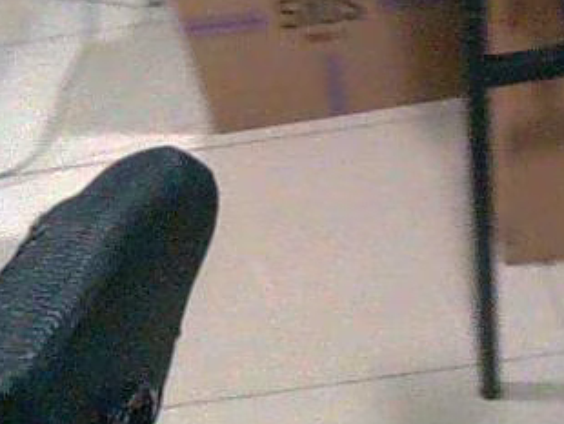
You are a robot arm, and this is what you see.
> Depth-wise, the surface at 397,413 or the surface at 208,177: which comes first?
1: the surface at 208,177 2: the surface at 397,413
1
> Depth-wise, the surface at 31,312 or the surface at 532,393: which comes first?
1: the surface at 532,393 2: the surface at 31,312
2
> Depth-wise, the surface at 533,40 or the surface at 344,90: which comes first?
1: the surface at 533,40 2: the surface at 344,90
1
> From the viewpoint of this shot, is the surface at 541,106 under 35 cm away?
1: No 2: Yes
1
